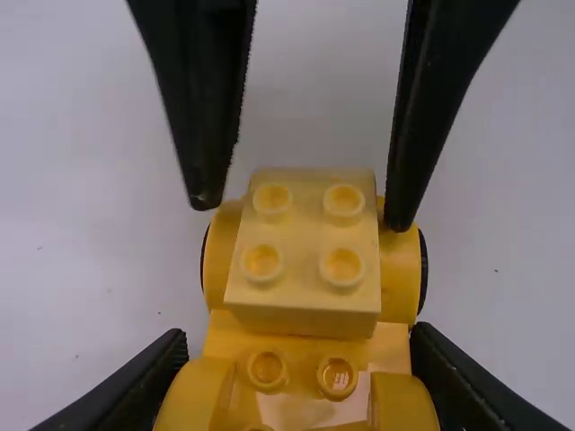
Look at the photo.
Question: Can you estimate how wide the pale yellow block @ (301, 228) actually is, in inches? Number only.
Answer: 1.3

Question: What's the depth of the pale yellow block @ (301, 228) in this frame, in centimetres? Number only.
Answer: 8.0

